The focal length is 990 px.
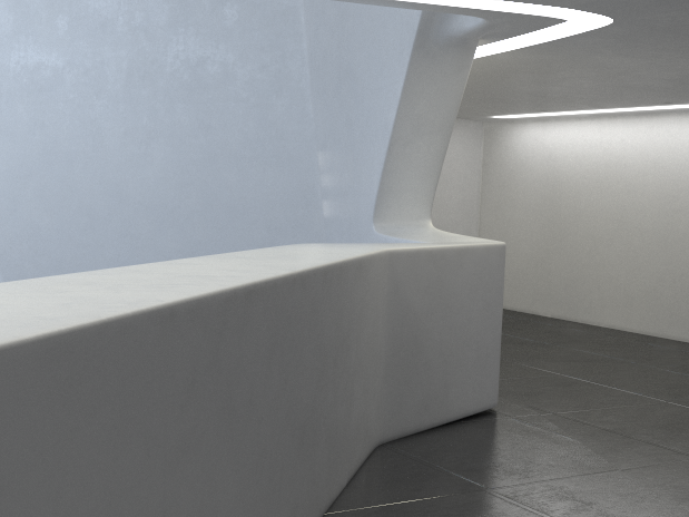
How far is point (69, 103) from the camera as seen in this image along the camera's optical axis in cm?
1680

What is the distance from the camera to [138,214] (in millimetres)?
15992

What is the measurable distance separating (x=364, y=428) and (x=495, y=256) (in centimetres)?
280

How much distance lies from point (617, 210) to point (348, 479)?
37.7 ft

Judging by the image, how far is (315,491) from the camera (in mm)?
6354

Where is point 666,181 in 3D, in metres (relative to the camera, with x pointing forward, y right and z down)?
(16.59, 5.50, -1.32)

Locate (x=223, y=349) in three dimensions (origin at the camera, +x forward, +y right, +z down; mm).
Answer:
(4392, -530, 394)

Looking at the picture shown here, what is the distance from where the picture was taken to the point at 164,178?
15672 mm

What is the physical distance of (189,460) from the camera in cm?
409

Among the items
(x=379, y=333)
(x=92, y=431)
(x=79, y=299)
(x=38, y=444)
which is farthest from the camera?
(x=379, y=333)

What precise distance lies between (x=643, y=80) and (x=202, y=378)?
1029cm

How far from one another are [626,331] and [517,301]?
2908mm

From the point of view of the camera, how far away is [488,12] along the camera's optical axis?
876cm

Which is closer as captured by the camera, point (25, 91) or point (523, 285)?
point (25, 91)

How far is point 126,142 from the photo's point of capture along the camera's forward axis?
633 inches

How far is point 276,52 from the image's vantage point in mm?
14411

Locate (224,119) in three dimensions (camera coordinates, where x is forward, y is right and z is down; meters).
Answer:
(14.98, -1.82, -2.11)

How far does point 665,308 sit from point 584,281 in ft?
6.19

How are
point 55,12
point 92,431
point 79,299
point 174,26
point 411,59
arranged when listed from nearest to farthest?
point 92,431 → point 79,299 → point 411,59 → point 174,26 → point 55,12

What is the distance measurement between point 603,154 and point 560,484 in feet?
36.9

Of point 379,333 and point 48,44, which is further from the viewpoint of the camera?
point 48,44

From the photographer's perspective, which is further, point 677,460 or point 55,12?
point 55,12

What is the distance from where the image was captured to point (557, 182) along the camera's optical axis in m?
18.8
